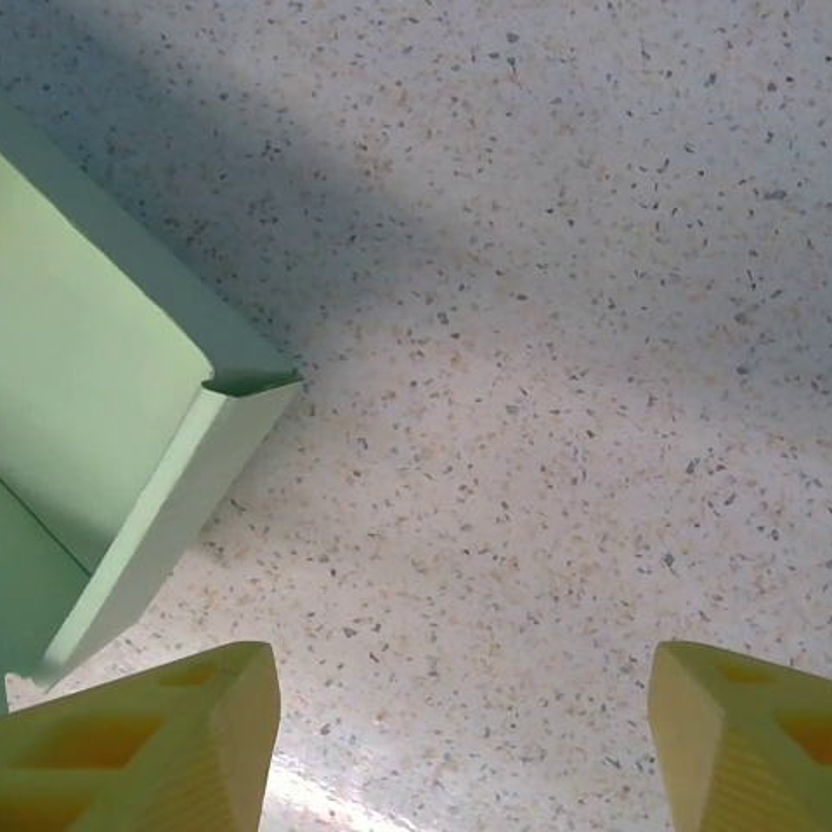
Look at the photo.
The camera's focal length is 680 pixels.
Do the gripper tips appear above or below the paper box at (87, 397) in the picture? The gripper tips appear below the paper box at (87, 397) in the picture.
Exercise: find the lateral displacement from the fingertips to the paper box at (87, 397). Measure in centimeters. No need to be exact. Roughly 12 cm left for the paper box.
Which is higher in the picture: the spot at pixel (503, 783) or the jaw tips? The jaw tips are higher in the picture.
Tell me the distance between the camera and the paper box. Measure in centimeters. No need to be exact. Approximately 22 cm.
